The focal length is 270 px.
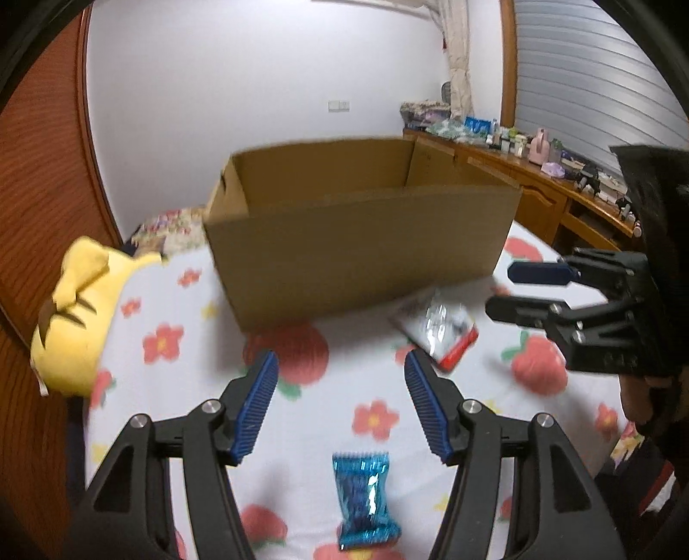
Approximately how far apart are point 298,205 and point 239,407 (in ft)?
0.43

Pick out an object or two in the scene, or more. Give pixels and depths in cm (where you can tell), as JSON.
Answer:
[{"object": "yellow plush toy", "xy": [82, 319]}, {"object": "wooden dresser", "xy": [538, 190], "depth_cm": 101.6}, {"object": "blue foil snack", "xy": [365, 500], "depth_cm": 12.3}]

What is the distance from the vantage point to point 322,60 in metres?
1.42

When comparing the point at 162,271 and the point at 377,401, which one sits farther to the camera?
the point at 162,271

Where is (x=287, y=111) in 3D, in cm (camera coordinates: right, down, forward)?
(-40.4, -127.5, 160.9)

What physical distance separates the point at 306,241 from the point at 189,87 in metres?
1.97

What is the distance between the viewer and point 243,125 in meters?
1.55

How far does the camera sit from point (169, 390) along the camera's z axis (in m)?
0.19

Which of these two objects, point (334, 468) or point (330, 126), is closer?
point (334, 468)

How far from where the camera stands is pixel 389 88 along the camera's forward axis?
1710 mm

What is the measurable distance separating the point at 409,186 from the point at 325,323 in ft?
0.97

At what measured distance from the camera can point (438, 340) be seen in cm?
21.6

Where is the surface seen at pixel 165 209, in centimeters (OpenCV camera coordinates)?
(-139.5, -59.8, 167.5)

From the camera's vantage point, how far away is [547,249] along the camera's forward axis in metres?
0.36

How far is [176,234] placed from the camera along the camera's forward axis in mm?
941

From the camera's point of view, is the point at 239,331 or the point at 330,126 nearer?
the point at 239,331

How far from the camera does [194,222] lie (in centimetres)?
104.8

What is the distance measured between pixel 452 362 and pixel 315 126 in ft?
6.67
